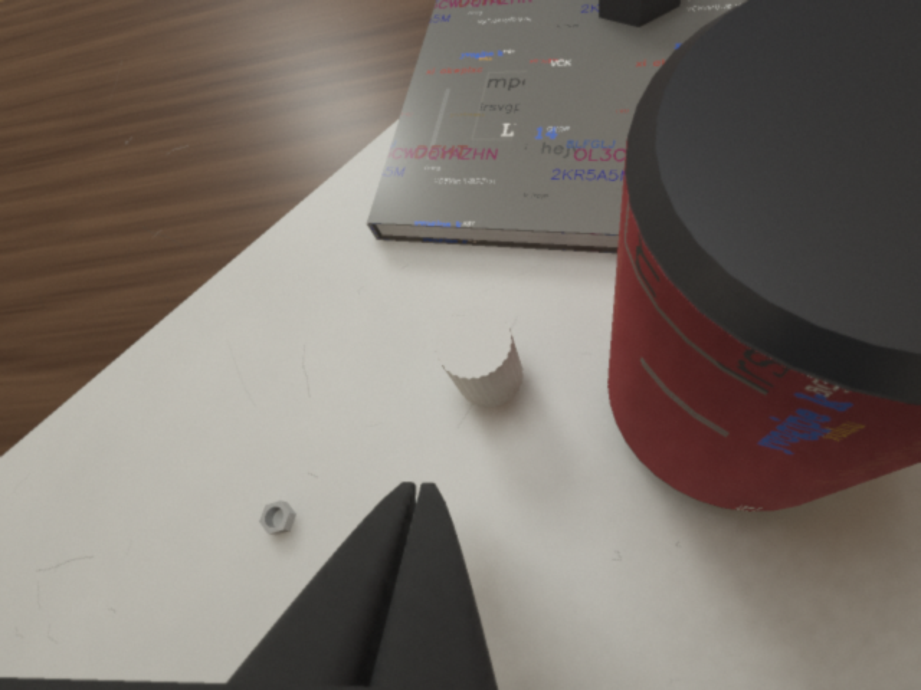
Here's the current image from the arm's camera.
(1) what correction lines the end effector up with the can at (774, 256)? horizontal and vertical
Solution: Right: 50 mm; up: 57 mm
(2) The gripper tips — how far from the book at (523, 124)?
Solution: 151 mm
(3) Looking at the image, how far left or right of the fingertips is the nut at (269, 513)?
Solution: Left: 54 mm
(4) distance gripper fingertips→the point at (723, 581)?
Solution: 88 mm
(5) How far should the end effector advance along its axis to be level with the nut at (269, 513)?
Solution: 43 mm
